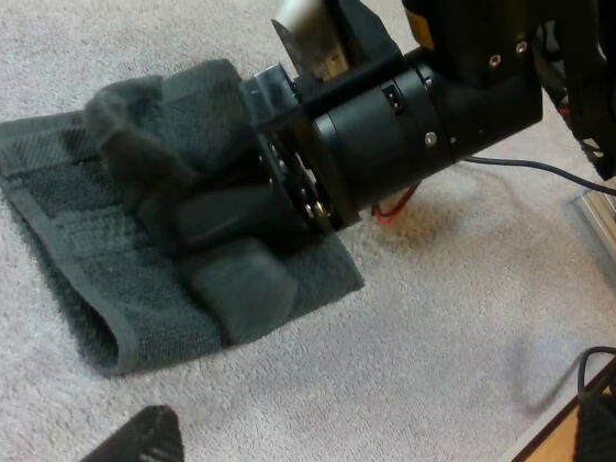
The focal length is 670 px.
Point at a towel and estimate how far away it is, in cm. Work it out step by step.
Pixel: (93, 180)
Opposite edges: (109, 87), (234, 343)
Span in pixels = √((234 − 109)² + (343 − 87)²) = 285 px
True span ≈ 14.9 cm
Depth = focal length × true span / span in pixels = 670 × 14.9 / 285 = 35.0 cm
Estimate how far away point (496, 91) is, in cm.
28.0
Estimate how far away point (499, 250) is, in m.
0.500
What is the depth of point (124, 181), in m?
0.328
